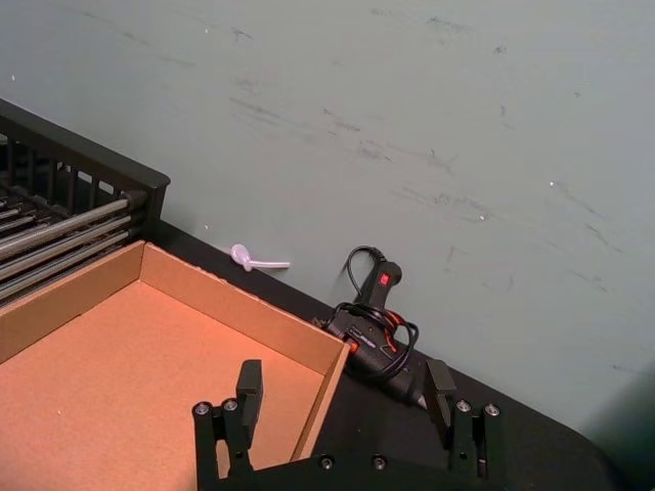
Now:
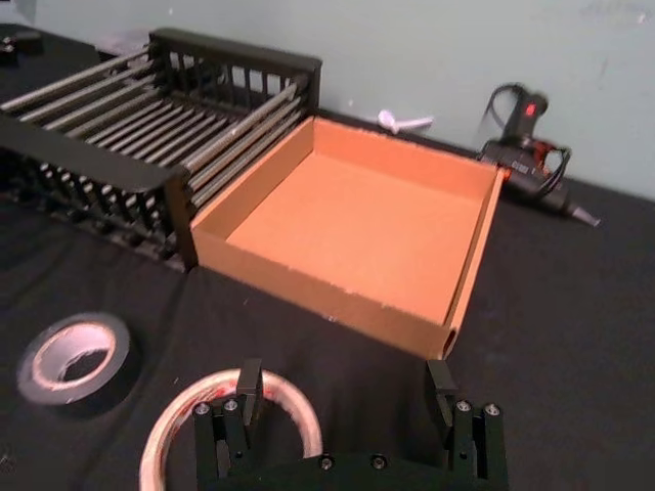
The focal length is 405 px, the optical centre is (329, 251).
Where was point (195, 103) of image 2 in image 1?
[1, 188]
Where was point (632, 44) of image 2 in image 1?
[475, 240]
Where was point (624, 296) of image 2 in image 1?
out of view
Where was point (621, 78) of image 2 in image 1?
[466, 267]
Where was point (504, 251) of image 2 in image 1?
[338, 447]
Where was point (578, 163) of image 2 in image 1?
[426, 338]
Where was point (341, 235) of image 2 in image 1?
[132, 411]
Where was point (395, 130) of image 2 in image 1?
[248, 268]
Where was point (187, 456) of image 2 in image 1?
out of view
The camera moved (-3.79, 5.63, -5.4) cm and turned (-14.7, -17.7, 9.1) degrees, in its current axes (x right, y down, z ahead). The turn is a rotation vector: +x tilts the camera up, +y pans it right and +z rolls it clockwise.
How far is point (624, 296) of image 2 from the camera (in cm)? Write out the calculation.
In image 1: out of view, so can't triangulate
Depth by eye ≈ 31.8 cm
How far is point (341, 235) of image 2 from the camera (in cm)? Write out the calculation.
In image 1: (132, 411)
Lens distortion: small
Without the rotation = (132, 411) rotated by (14.7, 17.7, -9.1) degrees = (294, 307)
Parallax in y = 307 − 235 = 72 px
Pixels from centre = 307 − 251 = 56 px
Depth = (focal length × move down − pixels from centre × move ahead) / parallax = (405 × 5.63 − 56 × (-5.4)) / 72 = (2280.15 − (-302.4)) / 72 = 2582.55 / 72 = 35.9 cm
